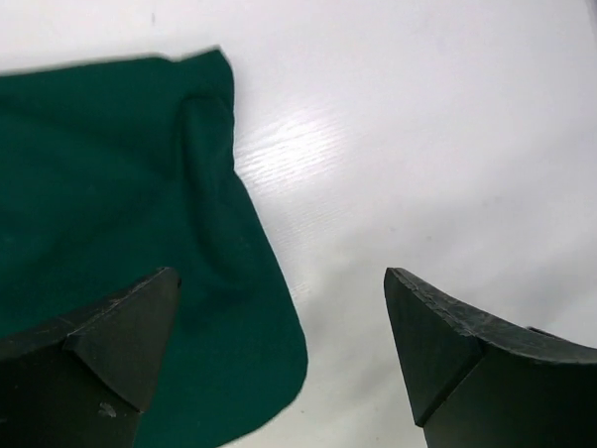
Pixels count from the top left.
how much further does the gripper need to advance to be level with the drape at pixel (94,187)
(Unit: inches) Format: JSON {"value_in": 3.9}
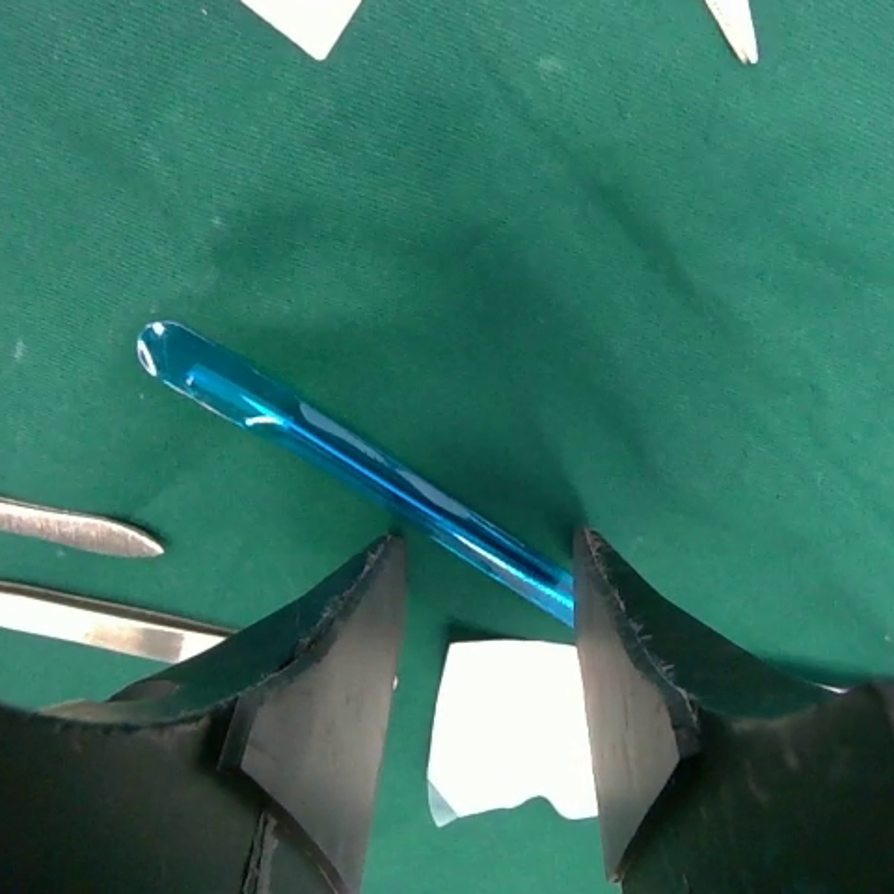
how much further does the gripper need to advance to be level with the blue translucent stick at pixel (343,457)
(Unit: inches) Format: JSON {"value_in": 0.3}
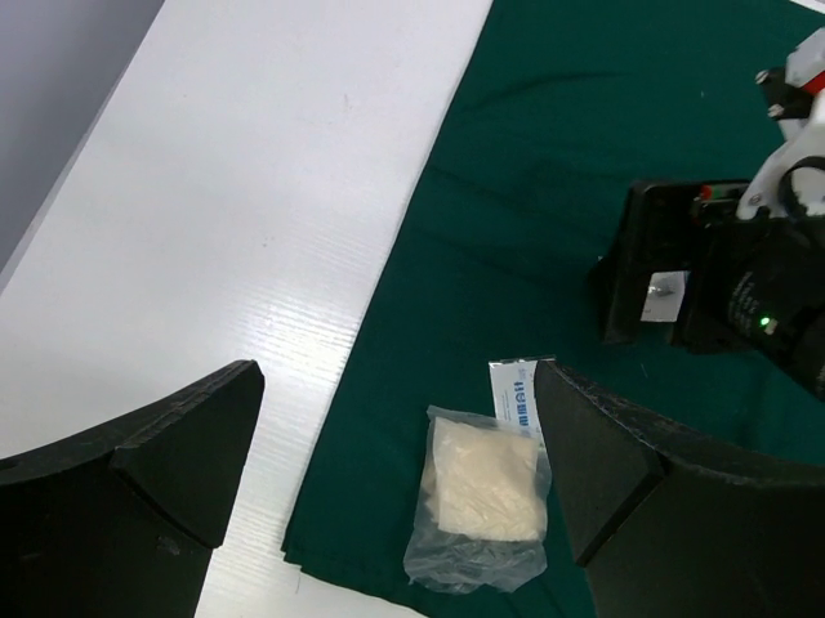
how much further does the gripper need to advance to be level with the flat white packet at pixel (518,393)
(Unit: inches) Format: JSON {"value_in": 3.9}
